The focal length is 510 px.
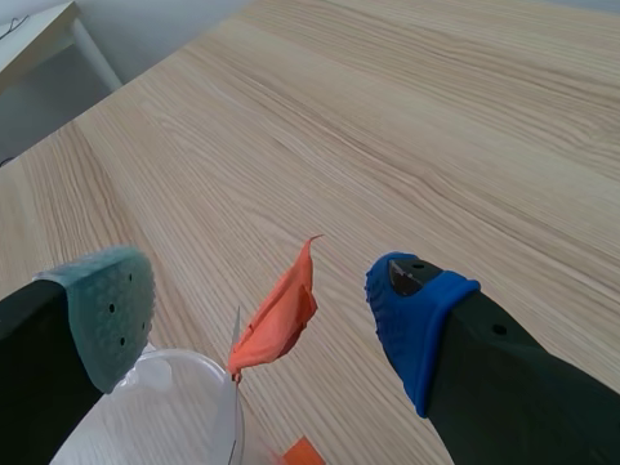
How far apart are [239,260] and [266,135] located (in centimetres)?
14.4

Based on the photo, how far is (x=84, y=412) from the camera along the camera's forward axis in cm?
10.7

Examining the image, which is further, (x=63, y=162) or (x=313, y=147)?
(x=63, y=162)

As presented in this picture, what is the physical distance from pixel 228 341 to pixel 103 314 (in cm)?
21.0

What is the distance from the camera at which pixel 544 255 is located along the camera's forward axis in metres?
0.28

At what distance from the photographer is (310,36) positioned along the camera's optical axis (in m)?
0.56

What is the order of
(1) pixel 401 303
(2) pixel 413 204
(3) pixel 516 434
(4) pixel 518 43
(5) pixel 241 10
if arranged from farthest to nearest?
(5) pixel 241 10 → (4) pixel 518 43 → (2) pixel 413 204 → (1) pixel 401 303 → (3) pixel 516 434

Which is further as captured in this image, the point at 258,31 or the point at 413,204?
the point at 258,31

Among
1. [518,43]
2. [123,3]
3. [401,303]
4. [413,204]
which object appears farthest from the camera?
[123,3]

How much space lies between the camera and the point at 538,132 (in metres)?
0.34

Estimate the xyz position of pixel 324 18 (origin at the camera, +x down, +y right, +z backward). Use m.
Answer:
(-0.239, 0.016, -0.574)

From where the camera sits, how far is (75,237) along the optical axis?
17.94 inches

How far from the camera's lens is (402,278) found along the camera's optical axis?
113 millimetres

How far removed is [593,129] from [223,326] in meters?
0.27

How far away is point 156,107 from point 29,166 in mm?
170

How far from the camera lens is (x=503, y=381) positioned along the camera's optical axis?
84mm

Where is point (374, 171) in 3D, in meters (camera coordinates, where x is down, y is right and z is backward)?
(-0.044, 0.047, -0.375)

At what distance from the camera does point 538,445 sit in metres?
0.07

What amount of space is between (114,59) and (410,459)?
112.1 cm

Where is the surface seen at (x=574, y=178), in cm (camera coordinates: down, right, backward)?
(-3.3, 16.1, -30.8)

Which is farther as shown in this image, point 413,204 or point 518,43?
point 518,43

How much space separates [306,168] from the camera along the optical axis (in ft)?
1.34

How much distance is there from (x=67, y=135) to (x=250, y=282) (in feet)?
1.29
